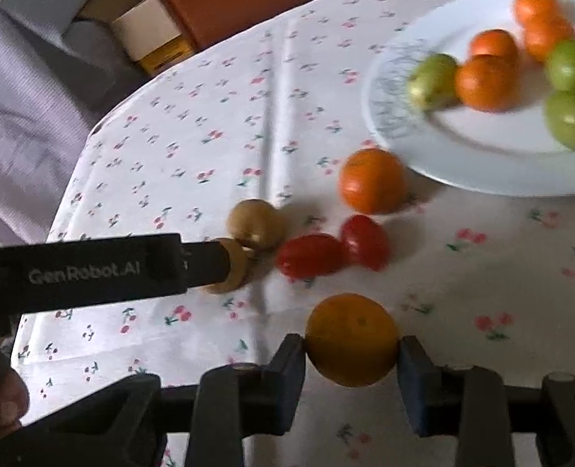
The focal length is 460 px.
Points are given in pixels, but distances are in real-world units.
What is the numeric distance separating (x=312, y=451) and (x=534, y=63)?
9.18 inches

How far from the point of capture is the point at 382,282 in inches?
7.75

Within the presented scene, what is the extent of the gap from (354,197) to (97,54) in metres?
0.52

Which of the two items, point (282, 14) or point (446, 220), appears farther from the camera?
point (282, 14)

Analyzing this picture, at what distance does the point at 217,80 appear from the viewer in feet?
1.31

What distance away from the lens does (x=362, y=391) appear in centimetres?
17.1

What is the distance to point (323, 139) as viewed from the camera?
27.7 cm

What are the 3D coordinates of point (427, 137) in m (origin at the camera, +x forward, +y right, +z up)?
(0.223, 0.070, 0.048)

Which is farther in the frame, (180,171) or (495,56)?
(180,171)

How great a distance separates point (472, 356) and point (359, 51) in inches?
9.66

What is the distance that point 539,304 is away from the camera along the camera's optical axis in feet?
0.51

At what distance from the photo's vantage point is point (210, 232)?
0.901ft

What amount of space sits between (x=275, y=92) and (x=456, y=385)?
0.29m

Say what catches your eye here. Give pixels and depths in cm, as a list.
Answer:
- tangerine (352,339): 12.6 cm
- cherry-print cloth (574,304): 14.7 cm

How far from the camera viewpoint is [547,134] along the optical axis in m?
0.20

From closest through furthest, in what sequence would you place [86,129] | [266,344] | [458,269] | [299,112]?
1. [458,269]
2. [266,344]
3. [299,112]
4. [86,129]

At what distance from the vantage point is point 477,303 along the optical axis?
0.17 m

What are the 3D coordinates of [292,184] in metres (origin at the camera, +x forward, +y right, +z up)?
(0.264, 0.003, 0.028)
